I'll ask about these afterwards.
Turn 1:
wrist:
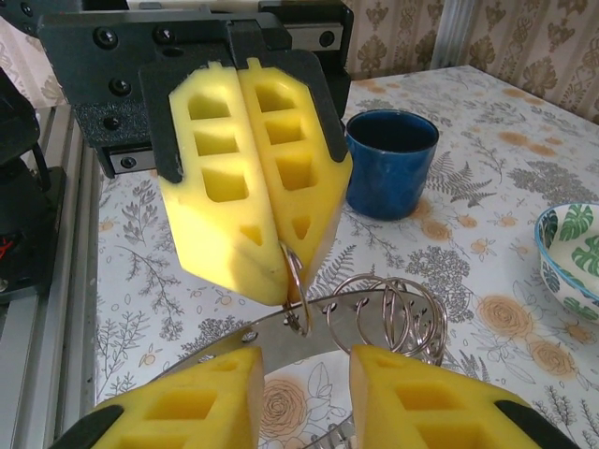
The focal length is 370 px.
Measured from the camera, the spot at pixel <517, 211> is 0.395 m away.
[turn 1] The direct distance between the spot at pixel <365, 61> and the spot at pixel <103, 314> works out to 0.683 m.
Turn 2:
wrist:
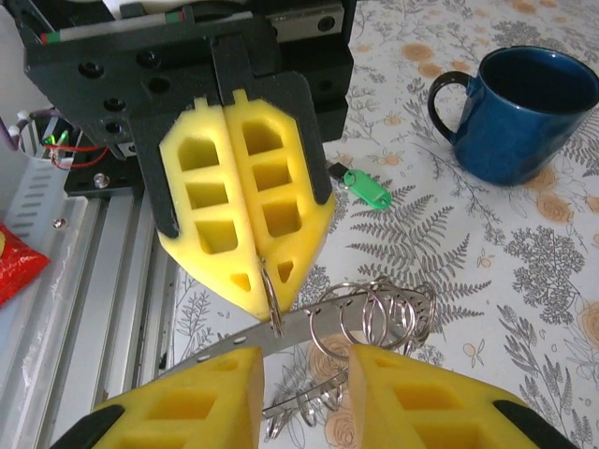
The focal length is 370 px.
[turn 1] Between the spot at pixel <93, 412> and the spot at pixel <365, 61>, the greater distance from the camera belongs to the spot at pixel <365, 61>.
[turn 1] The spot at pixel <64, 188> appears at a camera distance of 0.422 m.
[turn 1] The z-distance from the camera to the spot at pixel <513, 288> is 0.316 m.
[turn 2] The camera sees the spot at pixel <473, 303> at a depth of 0.266 m.
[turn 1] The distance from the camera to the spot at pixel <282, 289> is 0.086 m.
